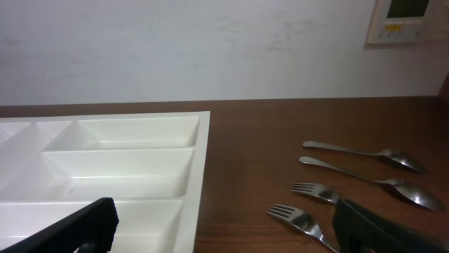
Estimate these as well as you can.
(1) I need to know whether the spoon @ (403, 189) is less than 50 cm from the hand's fingertips. (Y/N)
Solution: Y
(2) What left-right and up-down translation of the end effector aligns it with the utensil @ (298, 218), leaving depth alone? No need to be exact. Reply in plain English.
Solution: You point straight at the utensil @ (298, 218) after moving 9 cm to the right and 15 cm down.
(3) Please estimate how far the utensil @ (298, 218) lies ahead of the gripper tips along its pointing axis. No need to be exact. Reply in plain English.
Solution: Counting only the direction the gripper points, the utensil @ (298, 218) is ahead of the jaw tips by 13 cm.
